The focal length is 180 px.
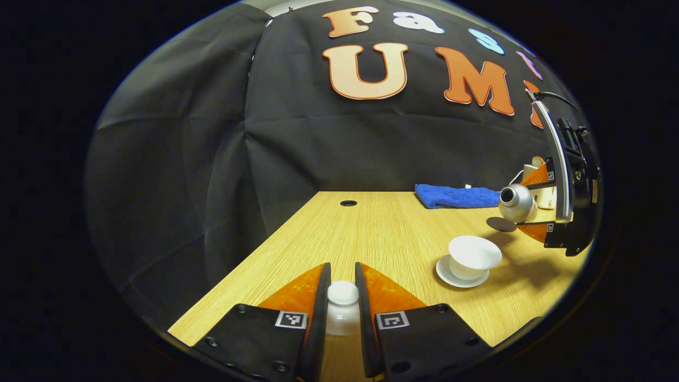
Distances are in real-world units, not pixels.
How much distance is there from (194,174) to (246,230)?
1.021ft

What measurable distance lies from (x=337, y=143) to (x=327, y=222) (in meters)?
0.326

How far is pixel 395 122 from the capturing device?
0.534 metres

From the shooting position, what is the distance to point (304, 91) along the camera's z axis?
1.738 ft

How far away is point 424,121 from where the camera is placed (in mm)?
512

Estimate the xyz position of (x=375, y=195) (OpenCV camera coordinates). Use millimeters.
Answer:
(131, 18, 619)

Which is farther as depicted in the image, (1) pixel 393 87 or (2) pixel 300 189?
(2) pixel 300 189

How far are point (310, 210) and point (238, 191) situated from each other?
27.3 centimetres

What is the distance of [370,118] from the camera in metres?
0.547

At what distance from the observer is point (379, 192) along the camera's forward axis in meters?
0.648

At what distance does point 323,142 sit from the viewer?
1.965 feet

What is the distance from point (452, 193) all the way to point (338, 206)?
40.2 cm

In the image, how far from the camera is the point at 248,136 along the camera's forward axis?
21.82 inches

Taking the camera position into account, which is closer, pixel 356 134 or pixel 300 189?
pixel 356 134

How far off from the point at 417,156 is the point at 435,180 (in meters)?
0.127

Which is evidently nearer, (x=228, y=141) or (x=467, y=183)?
(x=228, y=141)

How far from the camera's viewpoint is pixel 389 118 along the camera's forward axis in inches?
21.02

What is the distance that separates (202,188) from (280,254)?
1.106 ft

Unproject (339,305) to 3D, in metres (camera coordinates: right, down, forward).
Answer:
(0.000, 0.081, 0.086)

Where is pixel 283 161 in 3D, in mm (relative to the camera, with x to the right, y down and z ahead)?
(-210, -128, 619)

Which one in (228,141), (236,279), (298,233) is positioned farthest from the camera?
(228,141)

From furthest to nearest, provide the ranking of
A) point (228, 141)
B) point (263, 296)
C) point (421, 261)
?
point (228, 141) → point (421, 261) → point (263, 296)

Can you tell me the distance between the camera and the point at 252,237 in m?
0.603
